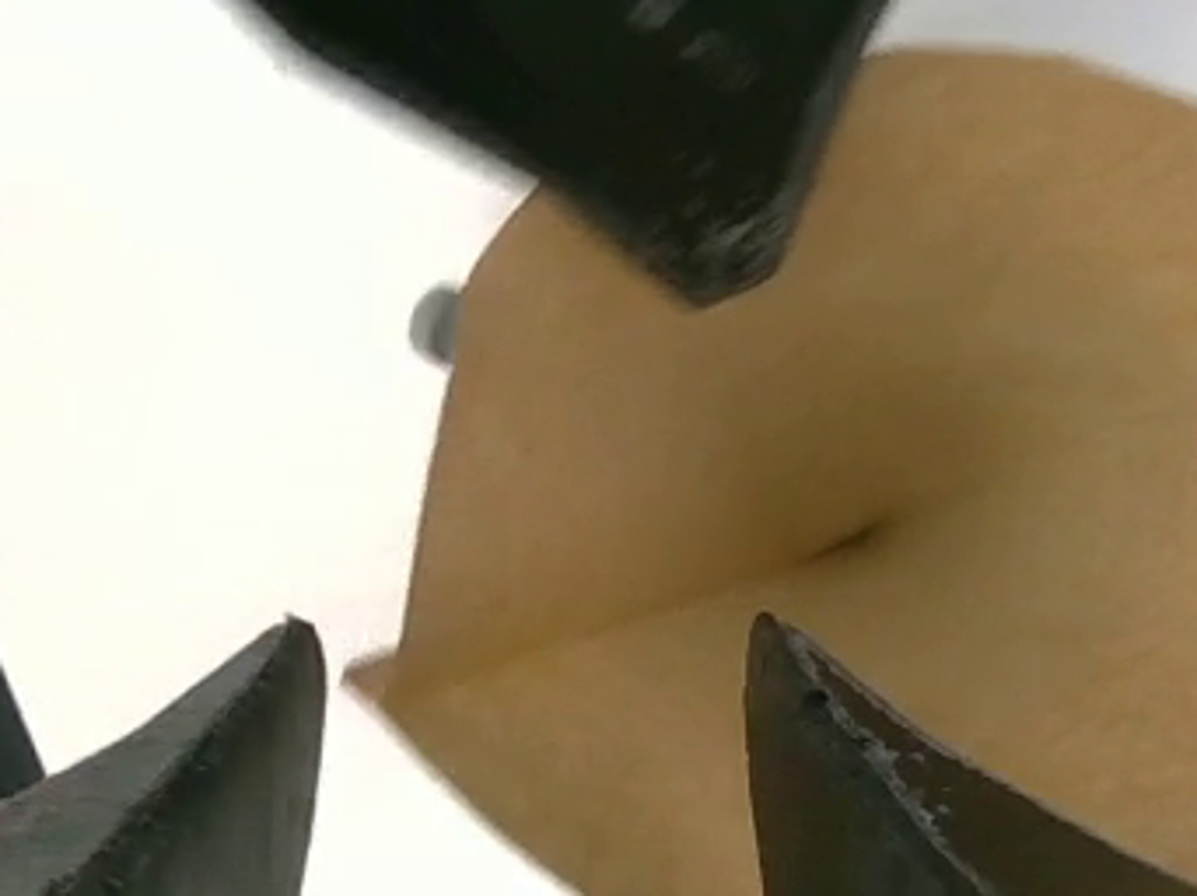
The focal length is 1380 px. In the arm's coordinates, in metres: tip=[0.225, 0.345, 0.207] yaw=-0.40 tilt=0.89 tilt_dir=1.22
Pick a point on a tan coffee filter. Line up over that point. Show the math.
Tan coffee filter: at (1076, 425)
Spot straight below the gripper: (544, 637)
Gap right in the image ≈ 0.066 m
Gap up in the image ≈ 0.027 m
Image right, in the arm's axes = (cos(yaw), sin(yaw)) = (cos(-0.40), sin(-0.40)) = (0.921, -0.389)
Image up, in the arm's axes = (-sin(yaw), cos(yaw)) = (0.389, 0.921)
Move = gap right × image right + gap up × image up = 0.066 × (0.921, -0.389) + 0.027 × (0.389, 0.921) = (0.071, -0.001) m
Target = tip + move = (0.225, 0.345) + (0.071, -0.001) = (0.296, 0.344) m
Distance to move = √(0.071² + (-0.001)²) = 0.071 m
Lined up already (within 0.02 m)? 0.071 ≥ 0.02, so no
